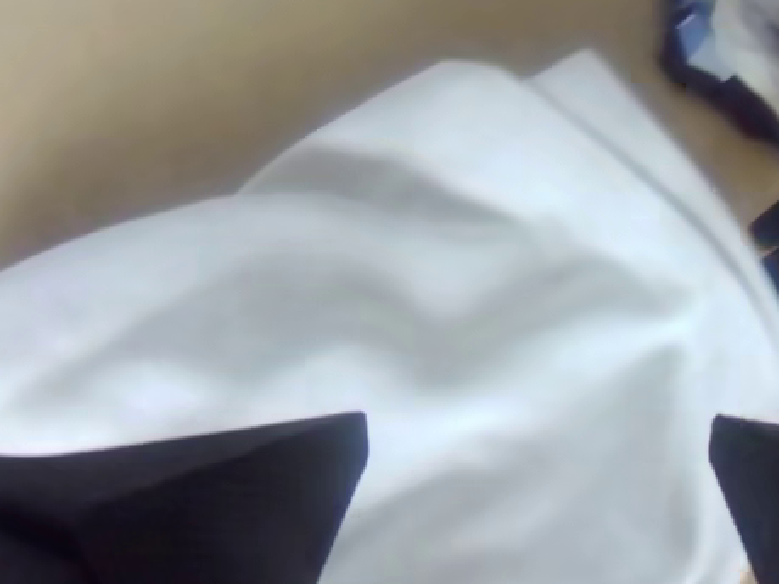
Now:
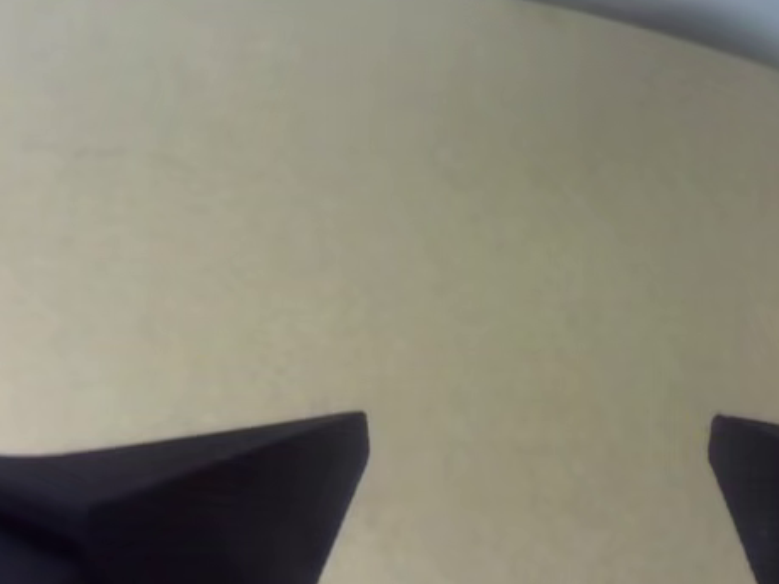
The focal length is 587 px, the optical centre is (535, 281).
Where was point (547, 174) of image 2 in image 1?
[196, 94]
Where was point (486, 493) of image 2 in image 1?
hidden
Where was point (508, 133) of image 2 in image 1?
[143, 59]
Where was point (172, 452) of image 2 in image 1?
on the gripper
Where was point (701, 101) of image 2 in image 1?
out of view
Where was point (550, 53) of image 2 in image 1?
out of view
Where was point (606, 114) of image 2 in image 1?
out of view
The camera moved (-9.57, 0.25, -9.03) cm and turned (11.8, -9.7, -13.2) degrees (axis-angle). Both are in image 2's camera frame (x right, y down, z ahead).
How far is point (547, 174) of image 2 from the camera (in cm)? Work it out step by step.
Same point in image 1: (196, 94)
Lens distortion: too large to triangulate
Depth by eye ≈ 33.4 cm
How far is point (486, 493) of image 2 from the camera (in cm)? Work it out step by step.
Same point in image 1: hidden, so can't triangulate
Depth by eye ≈ 24.1 cm
